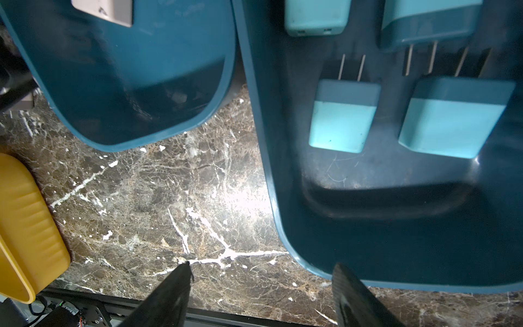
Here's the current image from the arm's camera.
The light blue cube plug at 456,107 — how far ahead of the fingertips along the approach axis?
Approx. 5.7 centimeters.
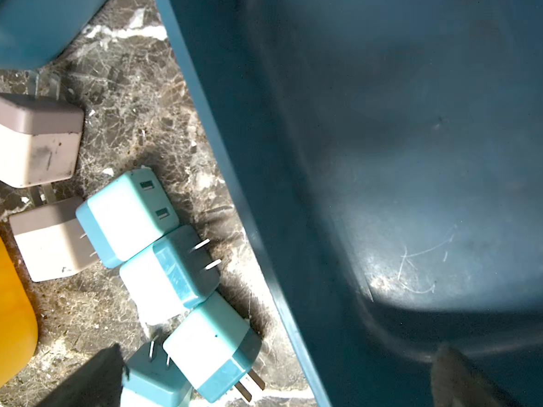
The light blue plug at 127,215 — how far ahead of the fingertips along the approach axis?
Approx. 8.7 centimeters.
